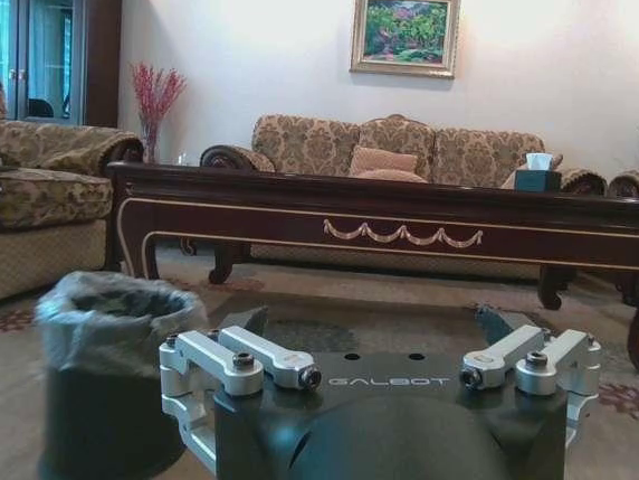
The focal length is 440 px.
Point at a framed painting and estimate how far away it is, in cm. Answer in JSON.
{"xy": [406, 26], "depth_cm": 331.5}
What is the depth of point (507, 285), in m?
2.444
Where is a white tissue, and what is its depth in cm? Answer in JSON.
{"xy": [537, 161], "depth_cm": 161.7}
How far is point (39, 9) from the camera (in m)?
3.070
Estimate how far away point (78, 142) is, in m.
1.940
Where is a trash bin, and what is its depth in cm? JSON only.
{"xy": [105, 322], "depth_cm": 64.1}
